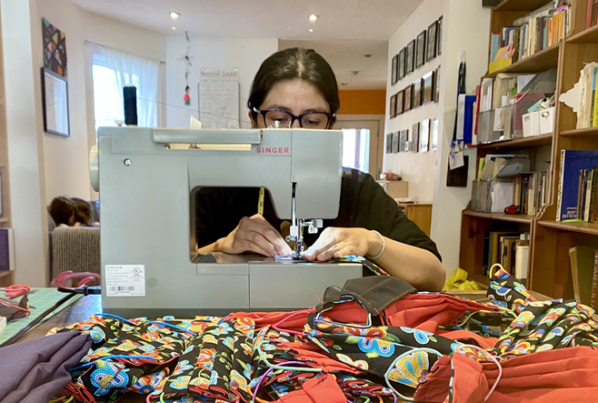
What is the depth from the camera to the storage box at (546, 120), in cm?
186.9
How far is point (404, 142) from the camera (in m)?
4.18
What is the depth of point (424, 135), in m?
3.46
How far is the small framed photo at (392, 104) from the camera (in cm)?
460.5
